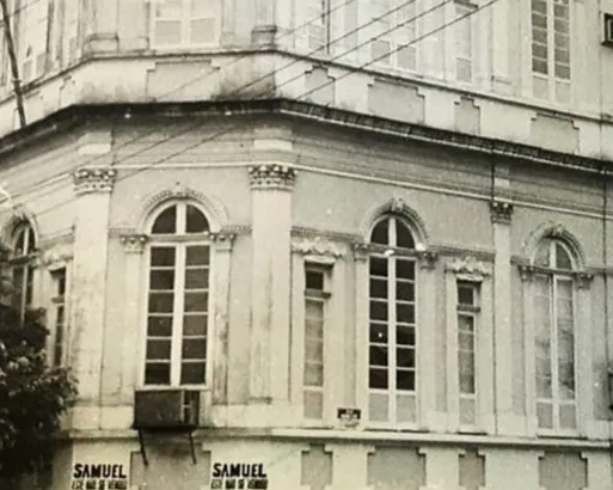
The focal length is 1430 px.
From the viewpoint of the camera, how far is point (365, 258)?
20425mm

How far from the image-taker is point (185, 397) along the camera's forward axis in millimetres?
19152

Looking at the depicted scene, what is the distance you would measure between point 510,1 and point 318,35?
389 cm

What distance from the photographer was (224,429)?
19138mm

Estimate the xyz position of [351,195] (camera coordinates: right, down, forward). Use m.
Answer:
(0.65, -0.71, 20.45)

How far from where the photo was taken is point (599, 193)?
2327 centimetres

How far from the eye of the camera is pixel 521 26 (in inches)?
895

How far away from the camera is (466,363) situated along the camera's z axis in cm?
2143

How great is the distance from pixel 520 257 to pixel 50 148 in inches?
290

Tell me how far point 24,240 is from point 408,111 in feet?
20.6

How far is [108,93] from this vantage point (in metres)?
20.5

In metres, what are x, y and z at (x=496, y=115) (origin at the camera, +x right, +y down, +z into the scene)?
(2.97, -2.03, 22.24)

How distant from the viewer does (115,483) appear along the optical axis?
1943 centimetres

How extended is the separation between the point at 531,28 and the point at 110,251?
25.6ft

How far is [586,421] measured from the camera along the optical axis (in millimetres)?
22396

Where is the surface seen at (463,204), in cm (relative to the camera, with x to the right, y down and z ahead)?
(238, -61, 2169)

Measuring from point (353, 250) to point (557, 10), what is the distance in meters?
5.97

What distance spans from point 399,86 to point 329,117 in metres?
1.66
